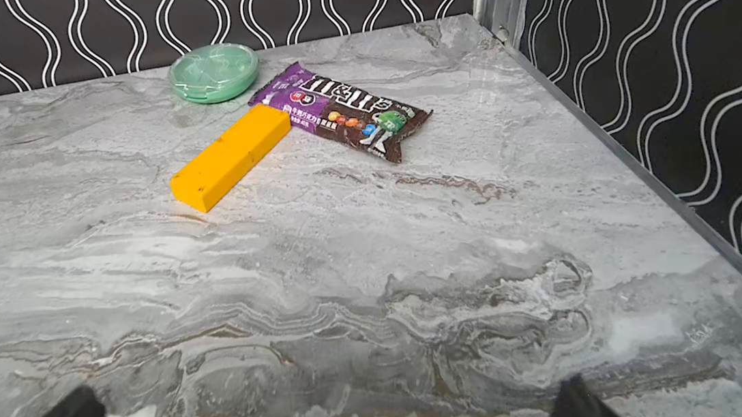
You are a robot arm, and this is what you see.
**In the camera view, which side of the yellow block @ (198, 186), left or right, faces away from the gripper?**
left

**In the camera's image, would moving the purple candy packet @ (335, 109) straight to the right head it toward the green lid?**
no

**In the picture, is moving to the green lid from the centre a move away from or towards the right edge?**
away from

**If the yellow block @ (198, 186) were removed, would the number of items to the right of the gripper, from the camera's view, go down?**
no

